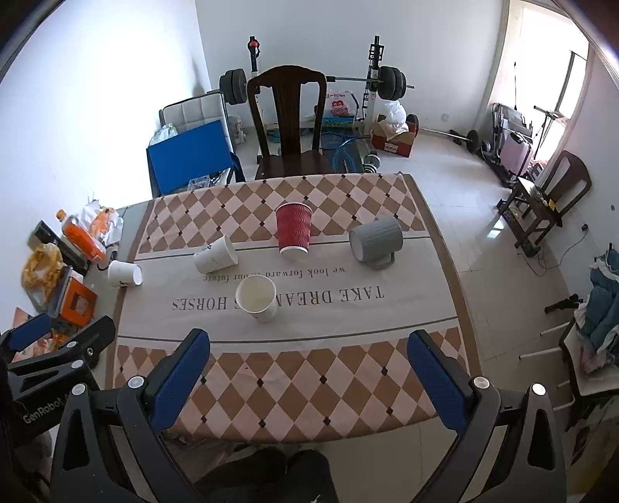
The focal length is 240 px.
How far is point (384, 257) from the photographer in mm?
557

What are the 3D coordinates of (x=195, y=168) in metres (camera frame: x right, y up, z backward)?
(-0.615, 0.520, -1.140)

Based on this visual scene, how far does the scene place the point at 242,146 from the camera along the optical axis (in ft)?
7.066

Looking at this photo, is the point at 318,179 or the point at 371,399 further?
the point at 318,179

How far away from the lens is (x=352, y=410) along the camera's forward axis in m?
0.389

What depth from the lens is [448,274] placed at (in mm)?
532

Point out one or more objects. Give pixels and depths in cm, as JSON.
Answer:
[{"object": "red ribbed paper cup", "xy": [293, 230], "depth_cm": 52.3}]

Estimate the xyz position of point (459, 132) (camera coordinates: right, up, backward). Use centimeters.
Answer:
(193.0, 166.3, -224.1)

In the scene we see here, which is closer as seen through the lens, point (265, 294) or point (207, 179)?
point (265, 294)

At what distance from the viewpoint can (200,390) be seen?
40.8 centimetres

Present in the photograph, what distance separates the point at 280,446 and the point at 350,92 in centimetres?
280.7

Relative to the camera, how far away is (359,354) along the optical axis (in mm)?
448

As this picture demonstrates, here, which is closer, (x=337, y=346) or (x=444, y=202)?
(x=337, y=346)

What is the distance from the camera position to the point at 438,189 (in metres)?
1.761

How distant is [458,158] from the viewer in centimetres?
205.7

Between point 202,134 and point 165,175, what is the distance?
1.013ft

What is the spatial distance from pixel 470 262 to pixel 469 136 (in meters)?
1.892

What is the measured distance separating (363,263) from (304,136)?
1.928 metres
